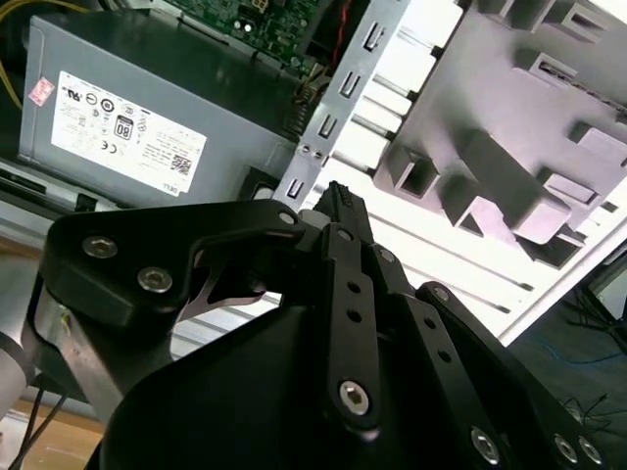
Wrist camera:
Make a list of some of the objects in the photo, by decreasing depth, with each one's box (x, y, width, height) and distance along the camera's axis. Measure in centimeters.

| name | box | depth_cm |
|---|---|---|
| grey plastic bracket | [388, 147, 52, 52] | 35.9 |
| green circuit board | [167, 0, 150, 72] | 30.6 |
| grey plastic bracket | [545, 2, 64, 41] | 28.6 |
| grey power supply | [20, 11, 278, 196] | 20.1 |

